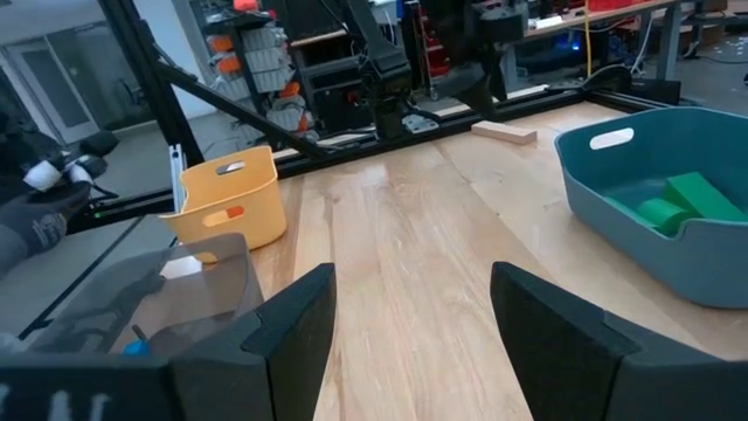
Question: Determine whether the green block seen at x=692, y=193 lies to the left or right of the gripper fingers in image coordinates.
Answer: Right

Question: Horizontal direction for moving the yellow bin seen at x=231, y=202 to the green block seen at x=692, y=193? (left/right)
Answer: Right

